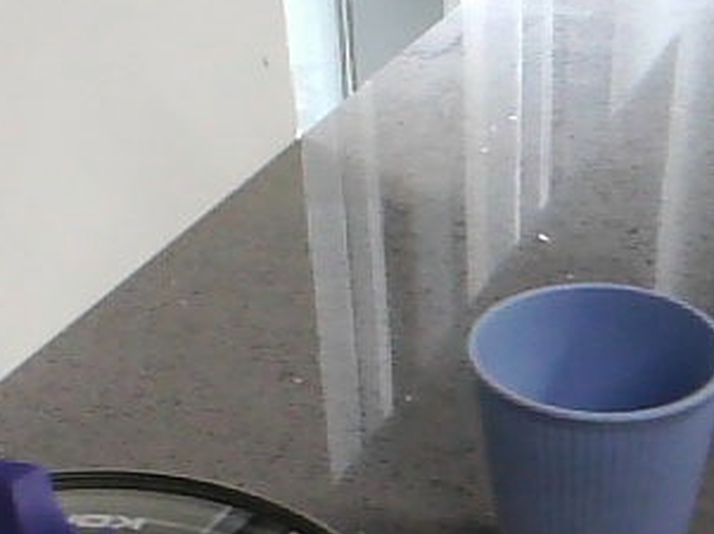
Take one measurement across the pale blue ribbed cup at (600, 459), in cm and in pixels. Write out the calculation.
Real size ≈ 7.2 cm
Edge pixels: (482, 426), (699, 487)
Size in the image = √((699 − 482)² + (487 − 426)²) = 225 px
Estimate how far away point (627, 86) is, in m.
0.822
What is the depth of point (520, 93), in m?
0.834
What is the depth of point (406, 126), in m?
0.807
